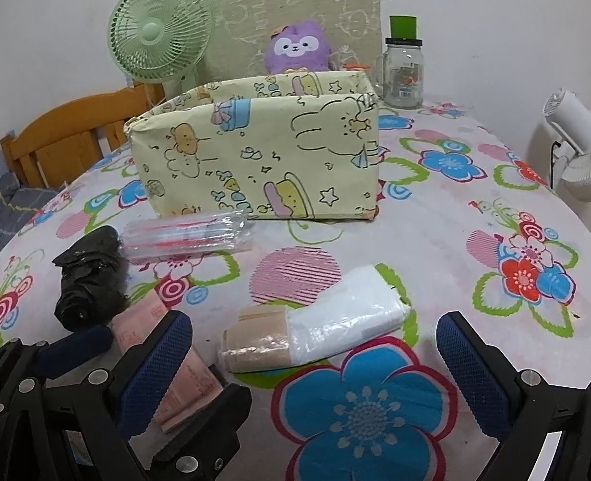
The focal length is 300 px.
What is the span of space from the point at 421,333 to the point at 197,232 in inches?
6.31

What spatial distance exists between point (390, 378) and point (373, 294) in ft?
0.142

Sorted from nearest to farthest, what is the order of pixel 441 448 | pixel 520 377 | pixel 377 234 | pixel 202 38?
pixel 520 377, pixel 441 448, pixel 377 234, pixel 202 38

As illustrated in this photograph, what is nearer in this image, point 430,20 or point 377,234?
point 377,234

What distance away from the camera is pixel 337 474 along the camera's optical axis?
0.093 meters

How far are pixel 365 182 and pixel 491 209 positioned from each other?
0.413 ft

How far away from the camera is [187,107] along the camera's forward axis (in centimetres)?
28.1

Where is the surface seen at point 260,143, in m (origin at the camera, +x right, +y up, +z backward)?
(-0.024, 0.065, -0.193)

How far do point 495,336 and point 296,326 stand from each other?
11.1 cm

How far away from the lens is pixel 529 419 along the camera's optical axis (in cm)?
4.4

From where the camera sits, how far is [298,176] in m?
0.206

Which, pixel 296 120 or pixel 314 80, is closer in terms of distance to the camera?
pixel 296 120

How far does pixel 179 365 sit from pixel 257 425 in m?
0.048

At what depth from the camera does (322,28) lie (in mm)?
537

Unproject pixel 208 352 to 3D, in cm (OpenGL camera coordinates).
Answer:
(-4.8, -6.1, -14.9)

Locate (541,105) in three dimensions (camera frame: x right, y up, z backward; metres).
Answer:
(0.656, 0.359, -0.525)

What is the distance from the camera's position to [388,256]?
194mm

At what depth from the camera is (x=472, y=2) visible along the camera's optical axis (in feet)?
1.376

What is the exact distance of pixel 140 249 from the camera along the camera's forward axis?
0.205m

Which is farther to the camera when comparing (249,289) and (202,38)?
(202,38)

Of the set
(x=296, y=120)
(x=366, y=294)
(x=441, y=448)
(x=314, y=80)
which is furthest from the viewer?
(x=314, y=80)

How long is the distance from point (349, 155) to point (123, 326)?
7.24 inches

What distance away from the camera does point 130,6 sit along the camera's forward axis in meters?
0.346
